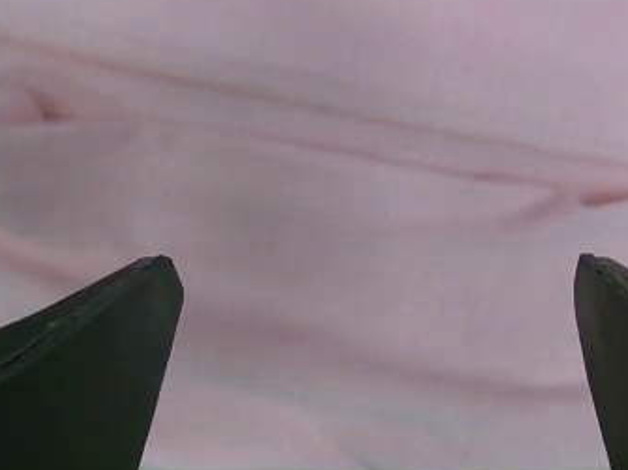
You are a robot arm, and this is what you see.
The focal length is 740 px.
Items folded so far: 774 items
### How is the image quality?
Soft and slightly blurry

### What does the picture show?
Two dark gripper fingers are spread apart in front of wrinkled, pale pink fabric that fills the view.

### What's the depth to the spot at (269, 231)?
~222 mm

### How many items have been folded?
So far, 774 items have been folded.

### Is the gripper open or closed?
Open, fingers wide apart

